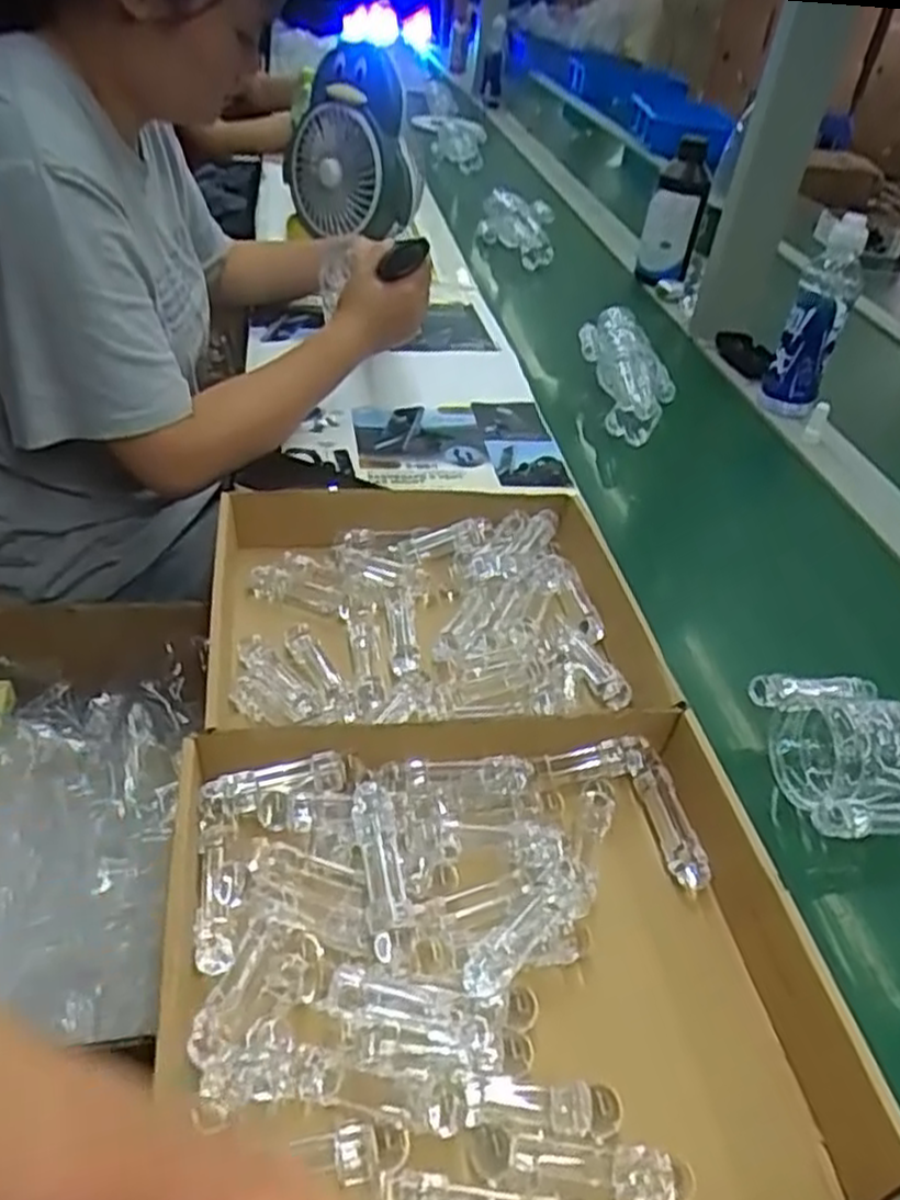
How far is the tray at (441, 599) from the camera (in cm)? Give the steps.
Edges: (207, 697), (678, 688)
Real size ≈ 35.6 cm
Size in pixels = sqrt((678 - 207)^2 + (697 - 688)^2) = 471 px
Focal length ≈ 860 px
Distance from the camera = focal length * real size / size in pixels = 860 * 35.6 / 471 = 65.0 cm
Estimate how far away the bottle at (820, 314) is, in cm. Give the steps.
Edges: (857, 212), (777, 415)
Real size ≈ 26.5 cm
Size in pixels = sqrt((857 - 777)^2 + (415 - 212)^2) = 218 px
Distance from the camera = focal length * real size / size in pixels = 860 * 26.5 / 218 = 104.5 cm
